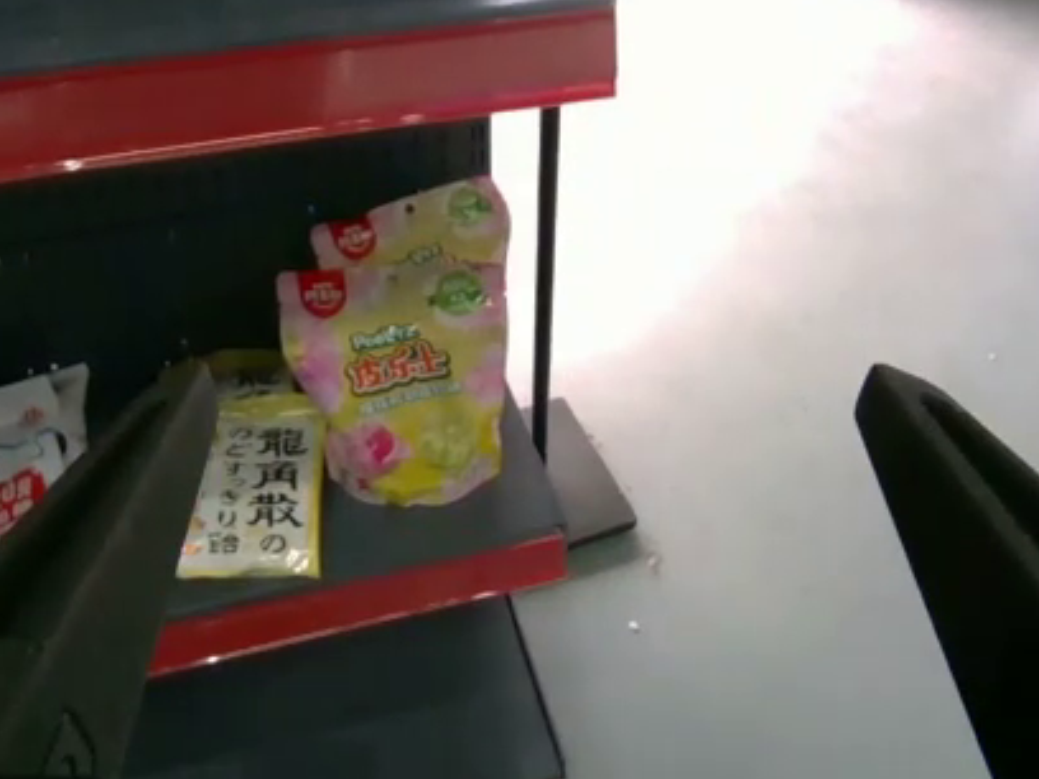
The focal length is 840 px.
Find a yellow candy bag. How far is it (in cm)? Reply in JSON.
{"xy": [388, 329], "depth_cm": 64.0}
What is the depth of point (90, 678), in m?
0.084
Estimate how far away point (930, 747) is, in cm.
112.6
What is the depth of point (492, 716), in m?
1.039
